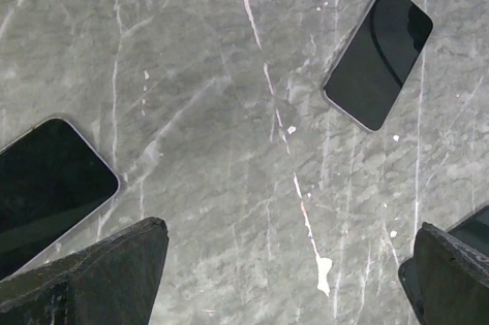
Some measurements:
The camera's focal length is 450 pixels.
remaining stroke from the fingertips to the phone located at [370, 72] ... 272mm
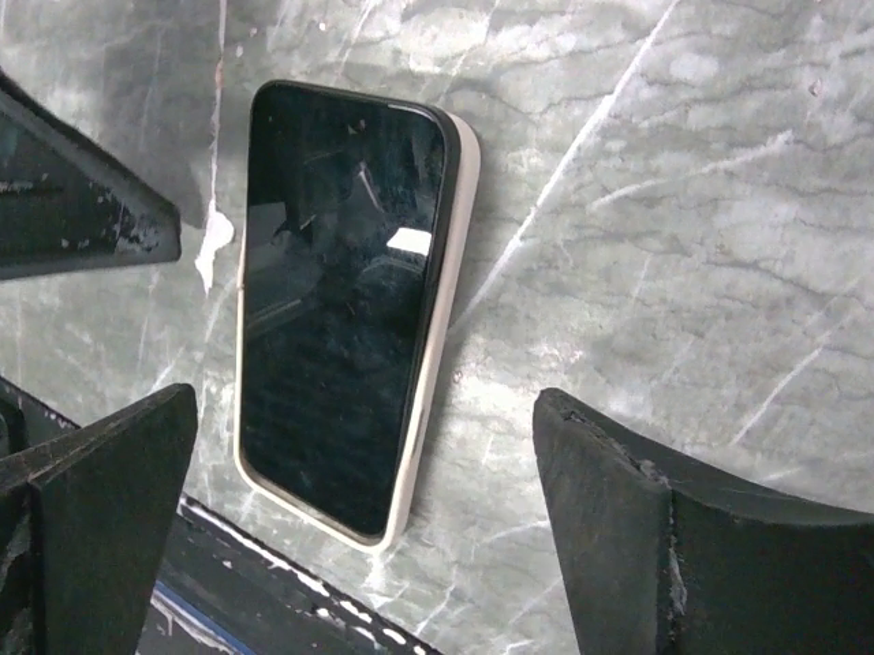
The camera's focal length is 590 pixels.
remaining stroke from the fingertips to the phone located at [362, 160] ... 60mm
